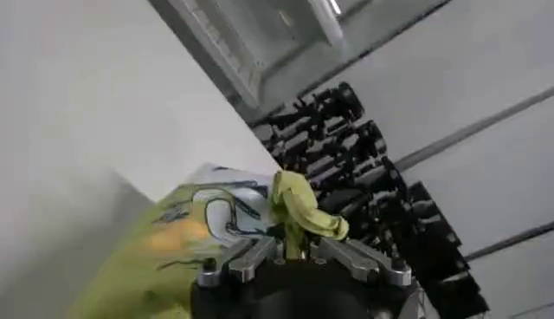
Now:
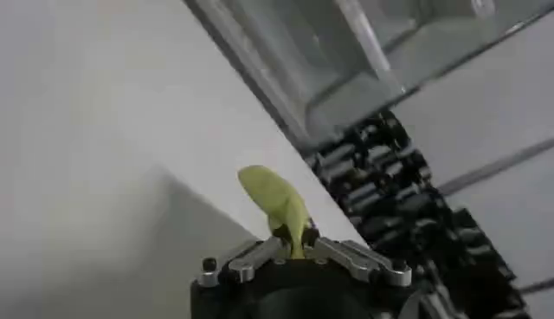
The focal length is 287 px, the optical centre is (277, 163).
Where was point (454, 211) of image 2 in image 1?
[408, 184]
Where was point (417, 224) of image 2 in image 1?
[374, 196]
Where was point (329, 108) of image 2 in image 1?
[283, 77]
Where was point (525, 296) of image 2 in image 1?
[468, 261]
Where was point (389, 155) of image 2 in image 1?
[343, 125]
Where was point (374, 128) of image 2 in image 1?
[330, 100]
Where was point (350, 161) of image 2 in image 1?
[305, 132]
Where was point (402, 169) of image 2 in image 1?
[358, 141]
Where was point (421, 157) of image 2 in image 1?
[376, 129]
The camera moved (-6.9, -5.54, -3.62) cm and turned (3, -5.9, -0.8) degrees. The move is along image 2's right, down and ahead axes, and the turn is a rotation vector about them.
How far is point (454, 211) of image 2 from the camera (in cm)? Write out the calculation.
In image 1: (408, 184)
Lens distortion: small
Corrected for the turn = (408, 184) rotated by (-3, 5.9, 0.8) degrees = (446, 203)
Disparity in x = 446 - 454 = -8 px, too small to triangulate
Depth by eye: about 201.9 cm
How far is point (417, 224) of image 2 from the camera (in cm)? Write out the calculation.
In image 1: (374, 196)
Lens distortion: small
Corrected for the turn = (374, 196) rotated by (-3, 5.9, 0.8) degrees = (409, 215)
Disparity in y = 215 - 224 = -9 px, too small to triangulate
Depth by eye: about 153.1 cm
